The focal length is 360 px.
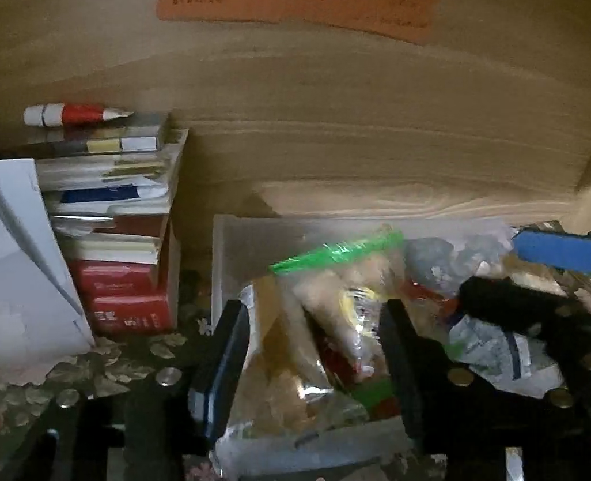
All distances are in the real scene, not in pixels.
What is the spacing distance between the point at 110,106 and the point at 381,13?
213 mm

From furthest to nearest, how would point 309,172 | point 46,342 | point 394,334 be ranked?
point 309,172 → point 46,342 → point 394,334

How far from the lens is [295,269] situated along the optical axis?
0.205 meters

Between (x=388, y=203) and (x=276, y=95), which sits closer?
(x=276, y=95)

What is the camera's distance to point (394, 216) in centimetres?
35.2

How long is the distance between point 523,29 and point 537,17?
0.023m

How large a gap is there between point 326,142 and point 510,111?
0.195 m

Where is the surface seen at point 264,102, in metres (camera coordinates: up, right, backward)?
(0.103, -0.024, -0.253)

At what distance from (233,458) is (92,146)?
193 millimetres

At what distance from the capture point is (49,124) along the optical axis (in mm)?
204

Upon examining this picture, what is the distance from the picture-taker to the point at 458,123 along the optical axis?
0.964 ft

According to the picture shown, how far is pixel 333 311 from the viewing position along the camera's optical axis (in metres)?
0.183

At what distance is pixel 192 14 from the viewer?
19.9 centimetres

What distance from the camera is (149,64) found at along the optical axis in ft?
0.706

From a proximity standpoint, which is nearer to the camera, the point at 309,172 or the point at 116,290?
the point at 116,290

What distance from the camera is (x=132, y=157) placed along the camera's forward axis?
19.3 cm

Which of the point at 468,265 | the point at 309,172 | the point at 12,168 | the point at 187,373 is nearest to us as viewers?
the point at 187,373

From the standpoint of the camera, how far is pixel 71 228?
16.0 cm

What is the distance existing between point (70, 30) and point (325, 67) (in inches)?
7.66

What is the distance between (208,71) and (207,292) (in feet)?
0.565

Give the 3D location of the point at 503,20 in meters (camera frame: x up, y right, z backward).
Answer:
(0.191, 0.180, -0.228)

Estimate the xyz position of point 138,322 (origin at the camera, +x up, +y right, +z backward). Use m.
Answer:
(-0.057, -0.109, -0.226)

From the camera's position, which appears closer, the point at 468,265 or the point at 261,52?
the point at 261,52
